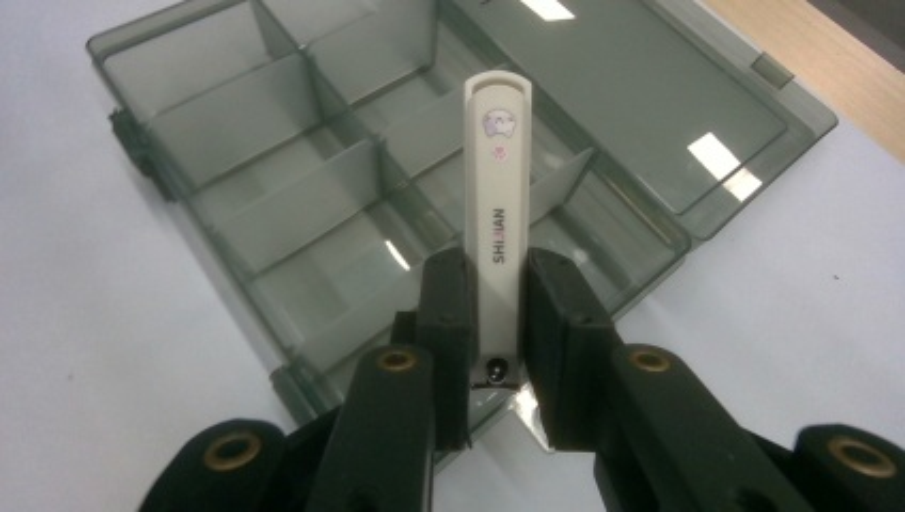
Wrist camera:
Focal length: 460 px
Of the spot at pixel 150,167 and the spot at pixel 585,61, the spot at pixel 585,61 is lower.
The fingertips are 7.1 centimeters off the tabletop.
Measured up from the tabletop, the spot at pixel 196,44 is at 2.6 centimeters.
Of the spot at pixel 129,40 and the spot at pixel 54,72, the spot at pixel 54,72 is lower.
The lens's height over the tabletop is 17.7 centimeters.
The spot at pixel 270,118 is 1.9 centimeters above the tabletop.
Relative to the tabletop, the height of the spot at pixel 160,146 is 3.5 centimeters.
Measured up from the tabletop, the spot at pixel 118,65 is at 3.4 centimeters.
